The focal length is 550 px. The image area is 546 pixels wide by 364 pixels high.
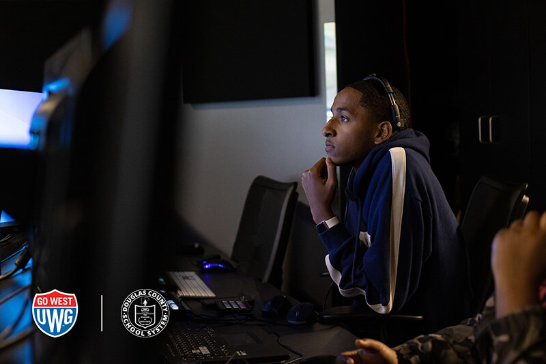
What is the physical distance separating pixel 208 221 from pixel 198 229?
0.18 feet

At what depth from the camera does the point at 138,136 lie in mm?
462

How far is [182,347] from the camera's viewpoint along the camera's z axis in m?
1.05

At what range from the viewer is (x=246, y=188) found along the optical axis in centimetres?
238

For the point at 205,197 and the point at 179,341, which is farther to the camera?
the point at 205,197

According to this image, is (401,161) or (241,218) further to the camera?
(241,218)

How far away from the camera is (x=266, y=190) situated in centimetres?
213

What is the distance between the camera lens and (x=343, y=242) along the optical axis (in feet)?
4.22

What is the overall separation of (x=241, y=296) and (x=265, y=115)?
0.98 meters

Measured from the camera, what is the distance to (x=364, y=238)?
1.30 metres

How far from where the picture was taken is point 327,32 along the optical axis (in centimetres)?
214

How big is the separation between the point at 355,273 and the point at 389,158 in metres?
0.27

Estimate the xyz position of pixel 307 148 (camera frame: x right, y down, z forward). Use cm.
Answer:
(14, -13, 221)

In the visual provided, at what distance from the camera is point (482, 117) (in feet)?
9.53

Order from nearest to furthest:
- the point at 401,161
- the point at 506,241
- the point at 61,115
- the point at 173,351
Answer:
the point at 61,115 < the point at 506,241 < the point at 173,351 < the point at 401,161

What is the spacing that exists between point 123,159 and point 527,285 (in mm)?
471

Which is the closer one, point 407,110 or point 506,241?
point 506,241

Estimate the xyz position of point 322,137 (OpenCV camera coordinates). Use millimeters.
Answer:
(195, -175, 2174)

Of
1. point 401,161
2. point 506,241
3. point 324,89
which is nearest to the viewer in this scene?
point 506,241

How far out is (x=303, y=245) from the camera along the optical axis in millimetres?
2270

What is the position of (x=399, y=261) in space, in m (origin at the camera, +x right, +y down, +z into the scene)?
(0.28, 0.18, 1.21)

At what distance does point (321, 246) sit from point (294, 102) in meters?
0.59

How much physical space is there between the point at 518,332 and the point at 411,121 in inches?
114
